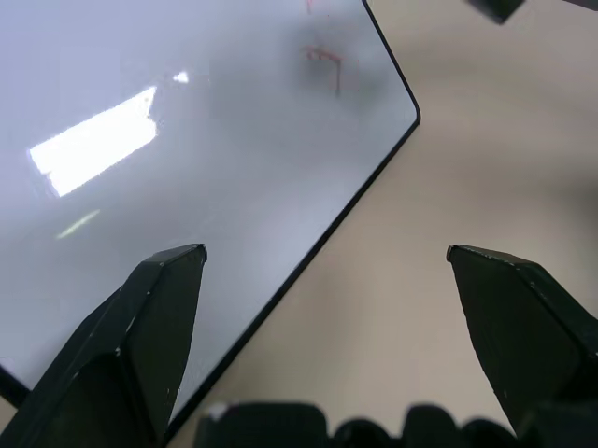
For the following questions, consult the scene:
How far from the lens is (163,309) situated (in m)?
0.072

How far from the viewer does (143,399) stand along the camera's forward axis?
0.063 meters

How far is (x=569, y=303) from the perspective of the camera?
6.7 cm

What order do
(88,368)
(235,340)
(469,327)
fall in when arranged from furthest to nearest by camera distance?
(235,340) > (469,327) > (88,368)

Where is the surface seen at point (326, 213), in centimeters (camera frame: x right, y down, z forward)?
(1.5, -0.7, 19.9)

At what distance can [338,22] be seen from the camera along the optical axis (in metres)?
0.229

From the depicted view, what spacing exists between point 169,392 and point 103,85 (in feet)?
0.367

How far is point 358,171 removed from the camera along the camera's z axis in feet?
0.731

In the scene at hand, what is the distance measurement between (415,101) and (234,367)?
234 millimetres

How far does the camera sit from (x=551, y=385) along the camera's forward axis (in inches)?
2.56

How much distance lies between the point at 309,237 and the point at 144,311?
0.129 metres

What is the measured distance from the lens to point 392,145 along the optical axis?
251 millimetres

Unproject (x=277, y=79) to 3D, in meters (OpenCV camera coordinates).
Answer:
(-0.011, -0.075, 0.189)

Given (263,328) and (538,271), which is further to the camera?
(263,328)

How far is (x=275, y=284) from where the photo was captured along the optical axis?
0.169 metres

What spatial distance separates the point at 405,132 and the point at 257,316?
178 millimetres

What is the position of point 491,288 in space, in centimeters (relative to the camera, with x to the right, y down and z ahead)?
(4.4, 1.4, 8.3)

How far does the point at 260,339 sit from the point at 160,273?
0.095 meters

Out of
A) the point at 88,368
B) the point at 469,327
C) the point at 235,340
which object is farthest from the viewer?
the point at 235,340

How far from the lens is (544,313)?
0.219 ft

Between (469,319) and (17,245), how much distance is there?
0.129 m
